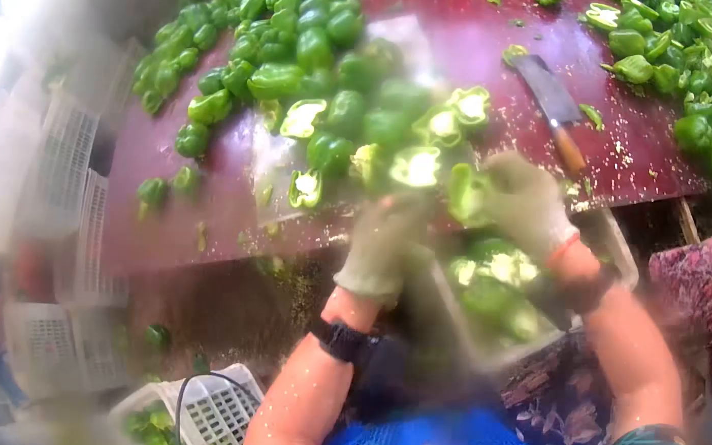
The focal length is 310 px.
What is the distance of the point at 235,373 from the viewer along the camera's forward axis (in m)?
0.637

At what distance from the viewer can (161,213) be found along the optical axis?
637 mm

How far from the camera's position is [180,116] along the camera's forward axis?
29.37 inches

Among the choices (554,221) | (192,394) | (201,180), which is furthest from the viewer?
(201,180)

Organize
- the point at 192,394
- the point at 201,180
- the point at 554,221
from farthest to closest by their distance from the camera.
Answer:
1. the point at 201,180
2. the point at 192,394
3. the point at 554,221

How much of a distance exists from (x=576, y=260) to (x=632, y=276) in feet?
1.072

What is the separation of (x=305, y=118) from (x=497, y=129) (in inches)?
13.20

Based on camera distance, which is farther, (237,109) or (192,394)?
(237,109)

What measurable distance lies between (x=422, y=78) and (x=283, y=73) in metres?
0.279

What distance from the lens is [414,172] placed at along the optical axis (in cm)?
47.4

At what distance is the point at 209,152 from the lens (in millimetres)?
662

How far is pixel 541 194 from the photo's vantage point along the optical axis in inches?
10.10

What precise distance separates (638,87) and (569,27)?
0.211 metres

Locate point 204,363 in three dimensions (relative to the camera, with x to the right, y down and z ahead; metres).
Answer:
(-0.519, 0.449, 0.869)

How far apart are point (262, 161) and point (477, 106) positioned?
0.414 metres

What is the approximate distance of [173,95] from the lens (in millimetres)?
745

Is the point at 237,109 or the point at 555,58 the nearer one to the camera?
the point at 555,58

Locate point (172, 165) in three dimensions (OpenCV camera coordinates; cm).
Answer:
(-47.3, -14.1, 68.6)

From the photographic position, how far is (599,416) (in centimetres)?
23.2

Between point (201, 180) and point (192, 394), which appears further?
point (201, 180)

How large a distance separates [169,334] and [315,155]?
86.1 cm

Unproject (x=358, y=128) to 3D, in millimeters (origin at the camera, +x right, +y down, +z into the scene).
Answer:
(2, -158, 514)

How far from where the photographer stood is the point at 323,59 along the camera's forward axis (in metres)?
0.562
